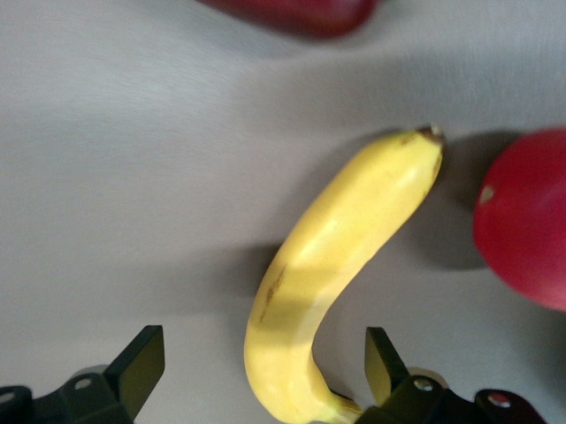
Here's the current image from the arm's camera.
To face the round fruit at (519, 212) head-on, the hand should translate 99 mm to the right and 66 mm up.
In this image, the apple at (311, 18) sits on the gripper's right.
The gap from the gripper tips to the banana is around 94 mm.
